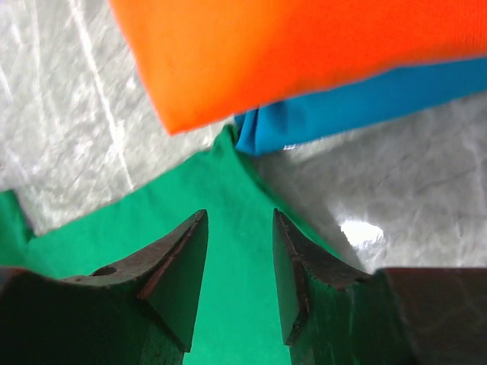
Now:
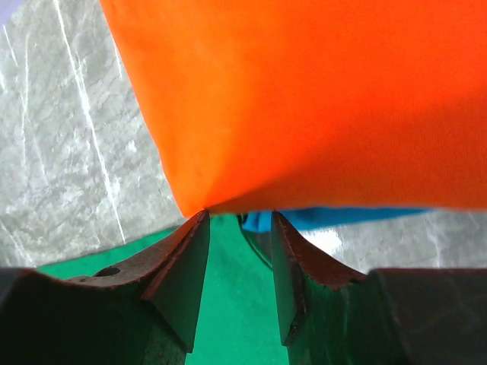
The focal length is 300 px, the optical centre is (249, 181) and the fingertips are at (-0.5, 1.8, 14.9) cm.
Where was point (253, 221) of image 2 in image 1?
[247, 137]
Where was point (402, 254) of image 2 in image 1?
[431, 171]
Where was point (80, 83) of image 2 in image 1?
[80, 21]
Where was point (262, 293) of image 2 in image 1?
[268, 235]
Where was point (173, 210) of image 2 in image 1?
[174, 149]
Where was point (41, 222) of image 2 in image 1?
[61, 179]
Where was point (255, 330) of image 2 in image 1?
[263, 278]
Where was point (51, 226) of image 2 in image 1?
[69, 182]
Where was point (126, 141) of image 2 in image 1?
[126, 78]
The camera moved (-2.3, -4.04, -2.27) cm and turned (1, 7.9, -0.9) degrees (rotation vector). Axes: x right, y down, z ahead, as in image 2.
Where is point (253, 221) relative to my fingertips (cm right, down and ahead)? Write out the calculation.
Same point in image 1: (247, 137)
Lens distortion: small
With the camera's turn undone = (247, 137) rotated by (-1, -7.9, 0.9) degrees = (206, 142)
Shift in y = 142 - 221 = -79 px
Pixels from centre = 142 - 181 = -39 px
Depth = (focal length * move down - pixels from centre * move ahead) / shift = (300 * (-4.04) - (-39) * (-2.27)) / (-79) = (-1212 - 88.53) / (-79) = -1300.53 / (-79) = 16.5 cm
Right of the camera = (x - centre x) * depth / focal length = (253 - 249) * 16.5 / 300 = 0.2 cm
Down from the camera = (y - centre y) * depth / focal length = (221 - 181) * 16.5 / 300 = 2.2 cm
From the fingertips = (right, down, depth) - fingertips = (0.2, 2.2, 16.5) - (-0.5, 1.8, 14.9) = (0.7, 0.4, 1.6) cm
Would closing now pinch that exact spot? maybe
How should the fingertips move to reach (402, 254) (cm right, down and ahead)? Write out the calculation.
Same point in image 1: (431, 171)
Lens distortion: small
With the camera's turn undone = (431, 171) rotated by (-1, -7.9, 0.9) degrees = (379, 179)
Shift in y = 179 - 254 = -75 px
Pixels from centre = 179 - 181 = -2 px
Depth = (focal length * move down - pixels from centre * move ahead) / shift = (300 * (-4.04) - (-2) * (-2.27)) / (-75) = (-1212 - 4.54) / (-75) = -1216.54 / (-75) = 16.2 cm
Right of the camera = (x - centre x) * depth / focal length = (402 - 249) * 16.2 / 300 = 8.3 cm
Down from the camera = (y - centre y) * depth / focal length = (254 - 181) * 16.2 / 300 = 3.9 cm
From the fingertips = (right, down, depth) - fingertips = (8.3, 3.9, 16.2) - (-0.5, 1.8, 14.9) = (8.8, 2.1, 1.3) cm
Would closing now pinch that exact spot? no
